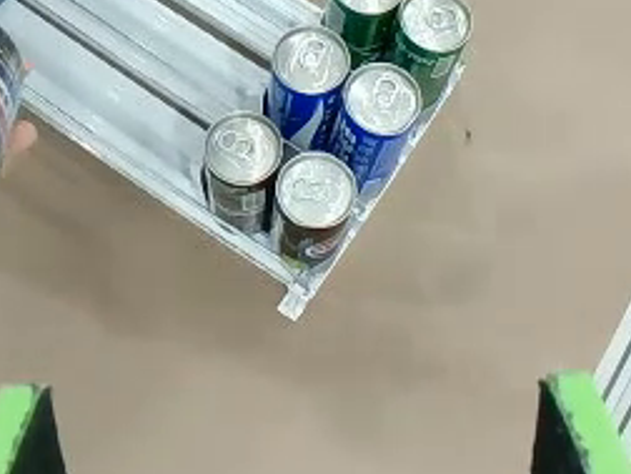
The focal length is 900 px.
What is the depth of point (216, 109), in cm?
71.9
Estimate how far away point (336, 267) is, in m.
0.682
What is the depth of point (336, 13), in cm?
62.9
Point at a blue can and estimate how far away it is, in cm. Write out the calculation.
Location: (381, 101)
Endpoints: (341, 112), (407, 142)
Size in pixels = sqrt((407 - 341)^2 + (142 - 112)^2) = 72 px
True size: about 4.7 cm
Distance from the camera = focal length * true size / size in pixels = 900 * 4.7 / 72 = 58.8 cm
